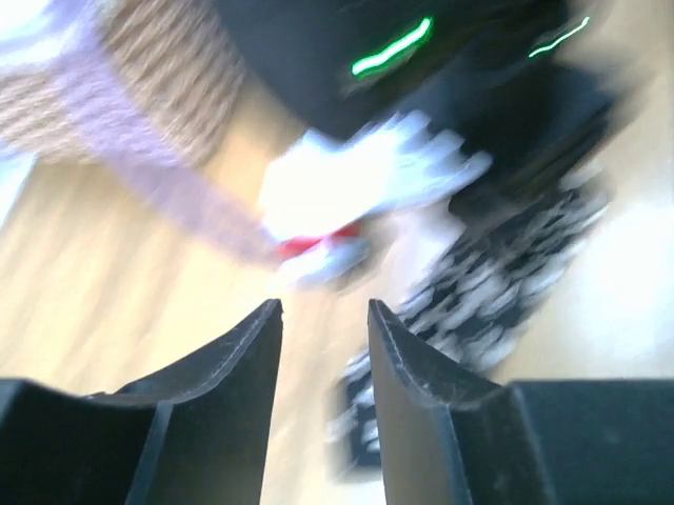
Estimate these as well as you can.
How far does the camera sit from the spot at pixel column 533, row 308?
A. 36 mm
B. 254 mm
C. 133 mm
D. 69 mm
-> B
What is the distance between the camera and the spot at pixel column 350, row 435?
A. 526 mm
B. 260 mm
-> B
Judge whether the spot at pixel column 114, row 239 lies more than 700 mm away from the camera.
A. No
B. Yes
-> A
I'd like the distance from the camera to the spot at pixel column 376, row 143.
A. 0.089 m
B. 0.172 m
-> B
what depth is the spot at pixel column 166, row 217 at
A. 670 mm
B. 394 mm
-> B
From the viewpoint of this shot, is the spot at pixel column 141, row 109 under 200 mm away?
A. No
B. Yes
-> A
